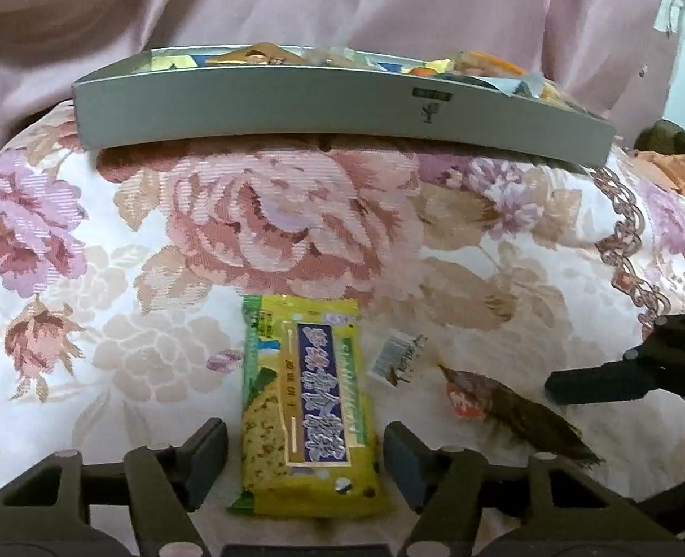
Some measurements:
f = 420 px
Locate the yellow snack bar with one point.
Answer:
(310,409)
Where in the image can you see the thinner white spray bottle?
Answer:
no thinner white spray bottle visible
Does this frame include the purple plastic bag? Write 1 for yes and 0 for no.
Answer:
0
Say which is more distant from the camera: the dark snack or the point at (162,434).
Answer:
the dark snack
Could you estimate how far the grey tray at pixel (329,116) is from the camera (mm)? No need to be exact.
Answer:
205 millimetres
